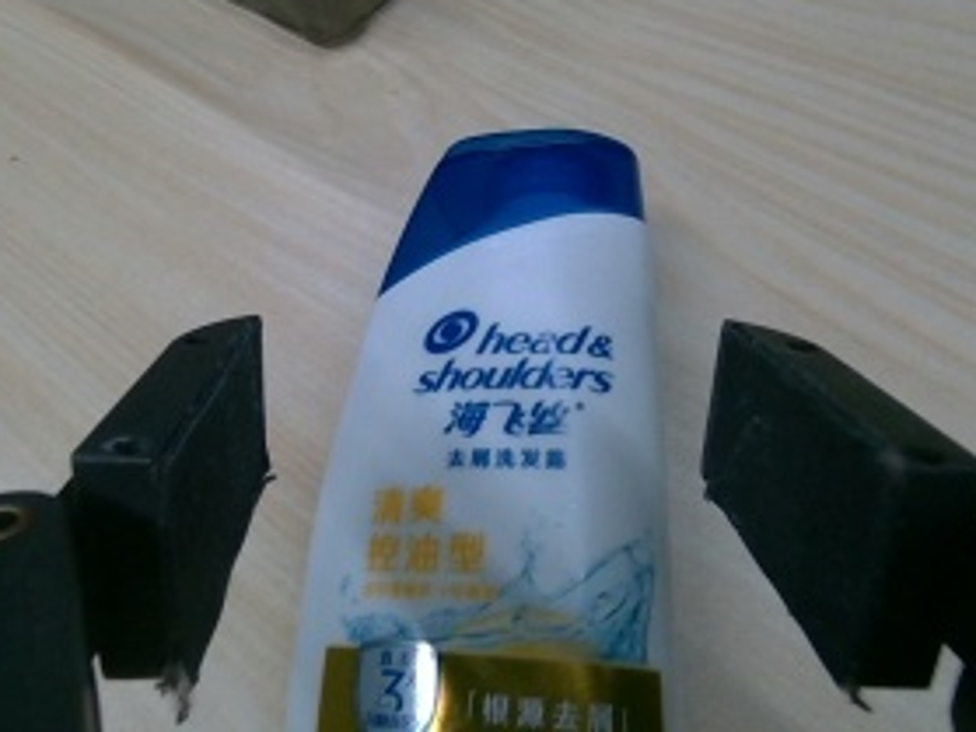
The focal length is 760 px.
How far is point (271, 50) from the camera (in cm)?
21.8
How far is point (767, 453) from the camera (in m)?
0.09
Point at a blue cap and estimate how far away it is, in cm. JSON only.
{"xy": [512, 180], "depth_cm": 14.6}
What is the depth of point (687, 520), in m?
0.15
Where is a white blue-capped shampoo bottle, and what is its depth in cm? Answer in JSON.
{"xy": [488, 583], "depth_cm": 11.1}
